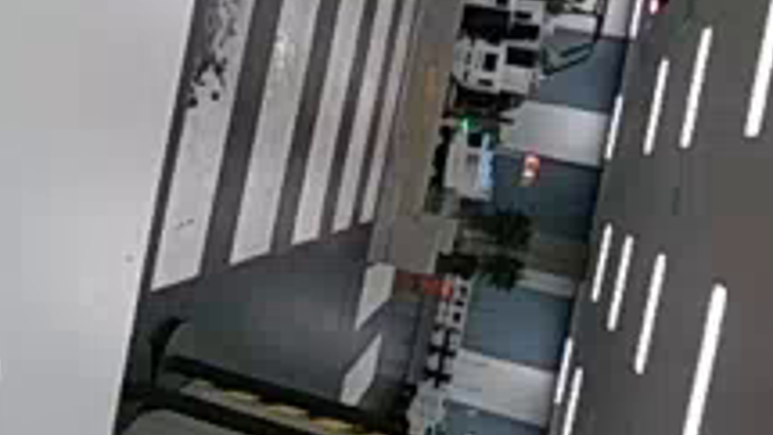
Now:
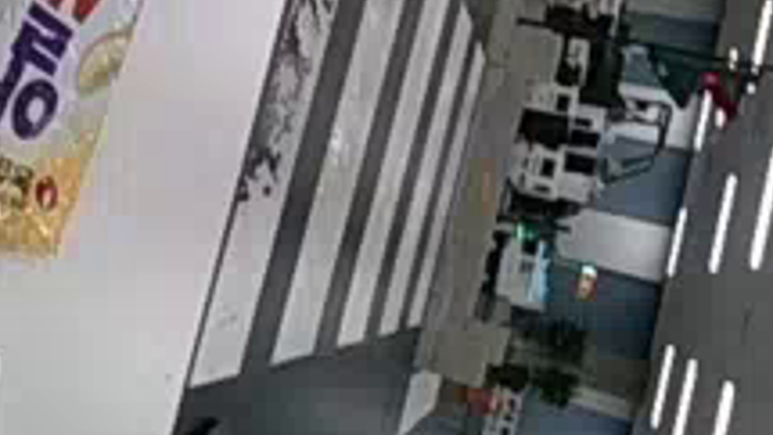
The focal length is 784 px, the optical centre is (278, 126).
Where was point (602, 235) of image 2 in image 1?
[543, 125]
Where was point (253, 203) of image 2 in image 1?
[202, 108]
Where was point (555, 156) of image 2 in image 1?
[497, 50]
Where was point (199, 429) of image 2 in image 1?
[164, 328]
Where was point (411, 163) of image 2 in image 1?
[356, 63]
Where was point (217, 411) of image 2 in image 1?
[179, 311]
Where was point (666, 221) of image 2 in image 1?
[605, 107]
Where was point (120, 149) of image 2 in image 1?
[62, 36]
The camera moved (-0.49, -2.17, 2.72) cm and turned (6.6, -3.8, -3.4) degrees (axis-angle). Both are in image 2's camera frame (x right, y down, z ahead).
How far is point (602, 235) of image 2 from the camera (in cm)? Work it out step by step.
Same point in image 1: (543, 125)
Lens distortion: small
With the camera's turn undone = (543, 125) rotated by (-6.6, 3.8, 3.4) degrees = (602, 235)
Shift in x = 602 - 602 = 0 px, too small to triangulate
Estimated depth ~ 1355.5 cm
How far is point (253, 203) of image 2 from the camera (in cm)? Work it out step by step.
Same point in image 1: (202, 108)
Lens distortion: small
With the camera's turn undone = (202, 108) rotated by (-6.6, 3.8, 3.4) degrees = (253, 195)
Shift in y = 195 - 203 = -8 px, too small to triangulate
Estimated depth ~ 268.4 cm
